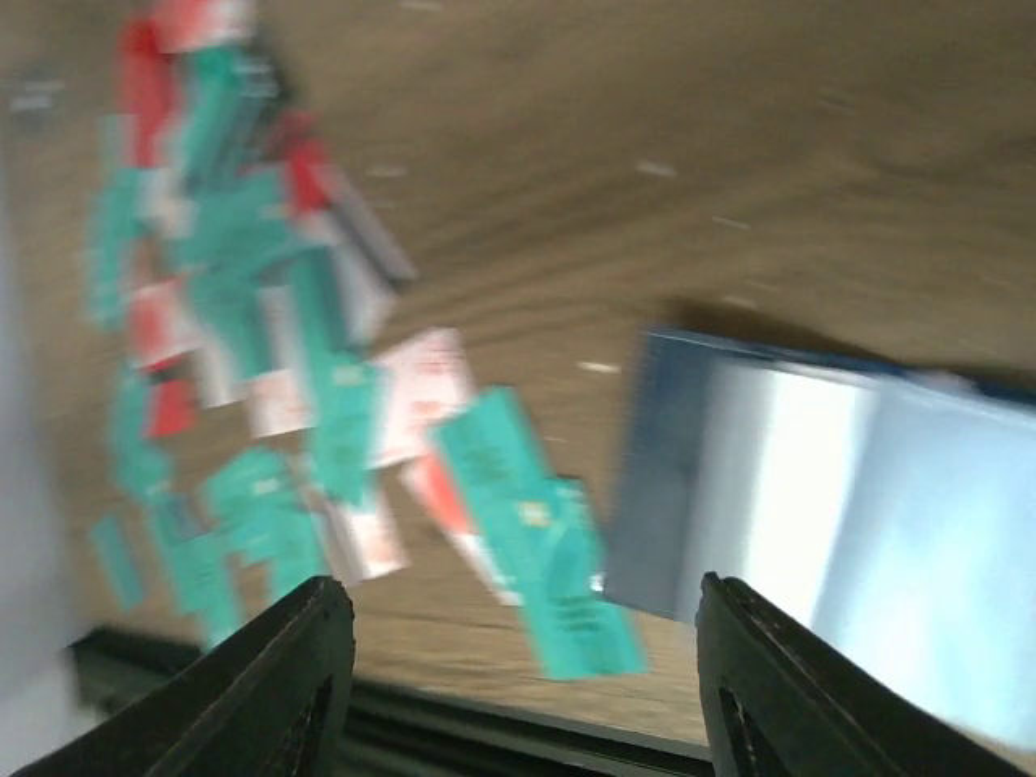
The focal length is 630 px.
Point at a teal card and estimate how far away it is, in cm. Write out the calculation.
Location: (109, 543)
Edge pixels: (99, 520), (136, 605)
Size in pixels = sqrt((136 - 99)^2 + (605 - 520)^2) = 93 px
Actual size ≈ 8.7 cm
Depth = focal length * actual size / size in pixels = 630 * 8.7 / 93 = 58.9 cm
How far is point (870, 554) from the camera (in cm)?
19.5
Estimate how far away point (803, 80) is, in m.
0.201
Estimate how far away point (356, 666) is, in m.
0.377
